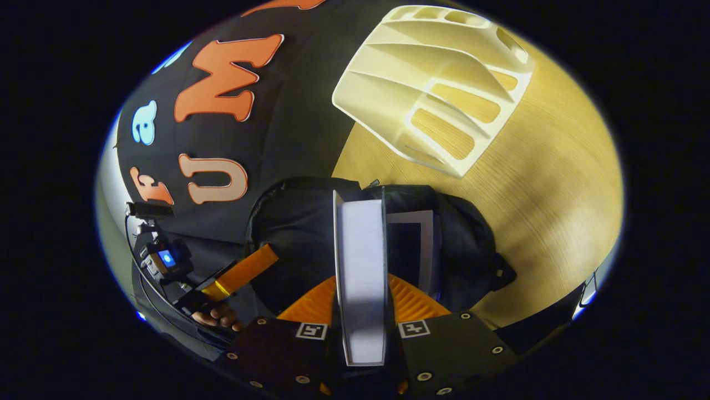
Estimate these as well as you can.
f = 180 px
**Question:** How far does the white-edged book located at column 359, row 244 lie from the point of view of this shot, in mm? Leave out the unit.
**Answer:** 124

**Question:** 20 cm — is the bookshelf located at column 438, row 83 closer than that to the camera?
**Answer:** nope

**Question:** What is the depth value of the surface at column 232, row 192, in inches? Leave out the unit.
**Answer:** 23.5

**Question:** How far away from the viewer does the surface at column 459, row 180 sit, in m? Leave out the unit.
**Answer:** 0.238

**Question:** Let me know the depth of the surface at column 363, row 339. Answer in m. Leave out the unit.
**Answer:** 0.096

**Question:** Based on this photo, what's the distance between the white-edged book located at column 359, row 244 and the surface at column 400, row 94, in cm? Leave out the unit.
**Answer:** 34.6

